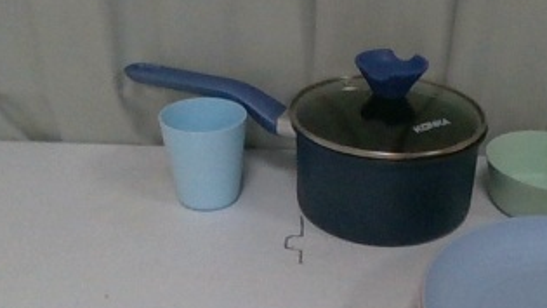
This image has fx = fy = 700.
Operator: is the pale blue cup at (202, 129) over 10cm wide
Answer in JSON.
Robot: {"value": false}
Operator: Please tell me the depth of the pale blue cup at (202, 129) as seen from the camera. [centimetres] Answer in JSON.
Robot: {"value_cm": 63.3}
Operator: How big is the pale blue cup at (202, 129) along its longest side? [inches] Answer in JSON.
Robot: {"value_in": 4.0}
